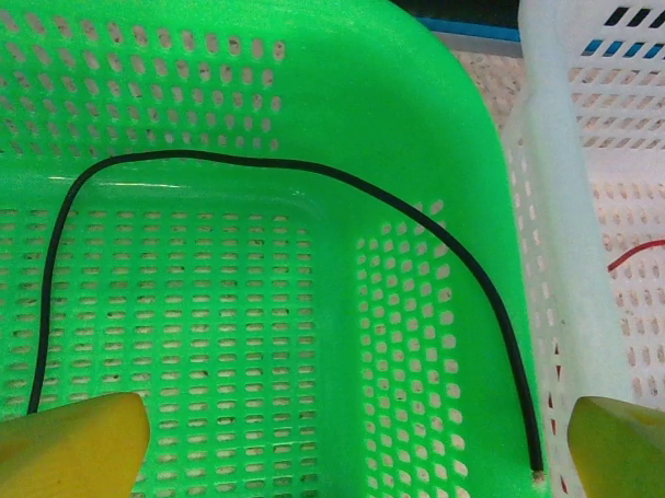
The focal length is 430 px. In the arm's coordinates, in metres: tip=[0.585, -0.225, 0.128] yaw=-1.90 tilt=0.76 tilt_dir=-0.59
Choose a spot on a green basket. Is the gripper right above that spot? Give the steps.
Green basket: pixel (312, 355)
Going straight down, the gripper lands at: (303, 396)
Error right in the image ~ 0.004 m
Error up in the image ~ 0.018 m
Image right, in the arm's axes = (cos(yaw), sin(yaw)) = (cos(-1.90), sin(-1.90)) = (-0.323, -0.946)
Image up, in the arm's axes = (-sin(yaw), cos(yaw)) = (0.946, -0.323)
Move = error right * image right + error up * image up = 0.004 * (-0.323, -0.946) + 0.018 * (0.946, -0.323) = (0.016, -0.010) m
Target = tip + move = (0.585, -0.225) + (0.016, -0.010) = (0.601, -0.235) m
Length of the move = sqrt(0.016**2 + (-0.010)**2) = 0.019 m
Lined up (within 0.02 m)? 0.019 < 0.02, so yes
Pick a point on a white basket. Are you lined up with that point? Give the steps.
White basket: pixel (605, 123)
Going straight down, the gripper lands at: (303, 396)
Error right in the image ~ 0.152 m
Error up in the image ~ 0.139 m
Image right, in the arm's axes = (cos(yaw), sin(yaw)) = (cos(-1.90), sin(-1.90)) = (-0.323, -0.946)
Image up, in the arm's axes = (-sin(yaw), cos(yaw)) = (0.946, -0.323)
Move = error right * image right + error up * image up = 0.152 * (-0.323, -0.946) + 0.139 * (0.946, -0.323) = (0.082, -0.189) m
Target = tip + move = (0.585, -0.225) + (0.082, -0.189) = (0.667, -0.414) m
Length of the move = sqrt(0.082**2 + (-0.189)**2) = 0.206 m
Lined up (within 0.02 m)? 0.206 >= 0.02, so no
